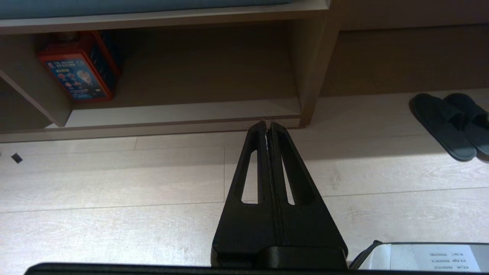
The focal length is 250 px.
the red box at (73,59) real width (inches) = 6.4
